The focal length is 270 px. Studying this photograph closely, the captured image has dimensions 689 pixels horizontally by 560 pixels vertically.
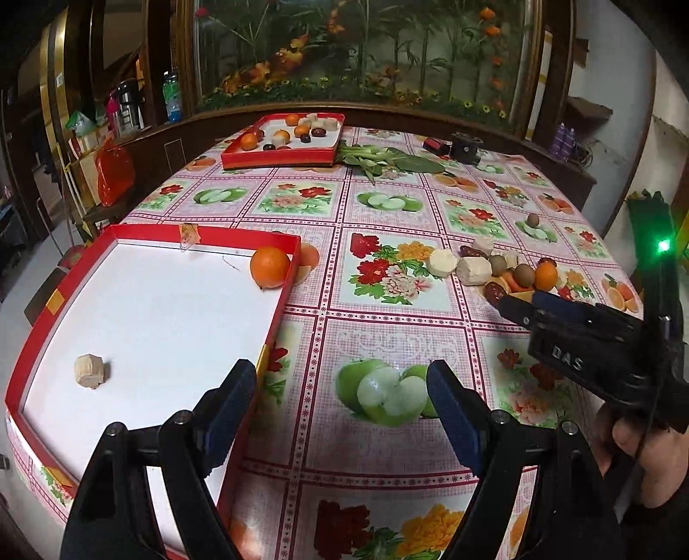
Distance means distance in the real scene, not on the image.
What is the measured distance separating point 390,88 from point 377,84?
0.203 feet

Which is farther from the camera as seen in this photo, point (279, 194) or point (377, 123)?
point (377, 123)

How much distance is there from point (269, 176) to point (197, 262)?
0.201m

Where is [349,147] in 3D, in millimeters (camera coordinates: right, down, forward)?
(13, -247, 411)

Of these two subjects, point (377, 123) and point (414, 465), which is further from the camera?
point (377, 123)

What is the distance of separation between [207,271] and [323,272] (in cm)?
10.4

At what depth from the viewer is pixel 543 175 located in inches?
17.84

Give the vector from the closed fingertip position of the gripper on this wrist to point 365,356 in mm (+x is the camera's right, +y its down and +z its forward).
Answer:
(16, 9, 42)

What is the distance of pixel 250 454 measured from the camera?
0.404ft

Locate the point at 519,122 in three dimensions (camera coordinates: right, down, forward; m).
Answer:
(0.905, -0.864, 0.918)

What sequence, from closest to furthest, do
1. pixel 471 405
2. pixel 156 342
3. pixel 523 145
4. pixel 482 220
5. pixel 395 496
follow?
1. pixel 471 405
2. pixel 395 496
3. pixel 156 342
4. pixel 482 220
5. pixel 523 145

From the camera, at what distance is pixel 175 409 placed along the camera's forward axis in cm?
13.0

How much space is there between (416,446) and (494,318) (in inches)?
5.03

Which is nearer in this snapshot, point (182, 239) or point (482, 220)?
point (182, 239)

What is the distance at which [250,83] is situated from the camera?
0.895 metres

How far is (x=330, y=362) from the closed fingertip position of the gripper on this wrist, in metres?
0.041

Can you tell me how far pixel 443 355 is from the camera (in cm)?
17.4

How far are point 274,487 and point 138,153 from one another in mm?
1481

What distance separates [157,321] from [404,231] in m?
0.248

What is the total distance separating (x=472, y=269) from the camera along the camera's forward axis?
20.7 cm

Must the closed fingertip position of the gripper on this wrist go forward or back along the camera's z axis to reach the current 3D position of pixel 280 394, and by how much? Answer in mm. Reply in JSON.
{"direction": "forward", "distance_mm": 21}

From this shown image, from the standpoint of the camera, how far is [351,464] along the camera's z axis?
0.124m

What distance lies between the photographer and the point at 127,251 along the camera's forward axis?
225 millimetres

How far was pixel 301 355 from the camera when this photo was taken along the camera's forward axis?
17.1 cm

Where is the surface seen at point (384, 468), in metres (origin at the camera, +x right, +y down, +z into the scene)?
(0.024, 0.098, 0.123)

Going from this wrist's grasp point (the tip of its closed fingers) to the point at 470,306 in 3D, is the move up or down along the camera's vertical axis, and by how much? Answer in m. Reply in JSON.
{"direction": "up", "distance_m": 0.022}

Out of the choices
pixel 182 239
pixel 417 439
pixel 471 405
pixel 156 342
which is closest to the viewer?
pixel 471 405
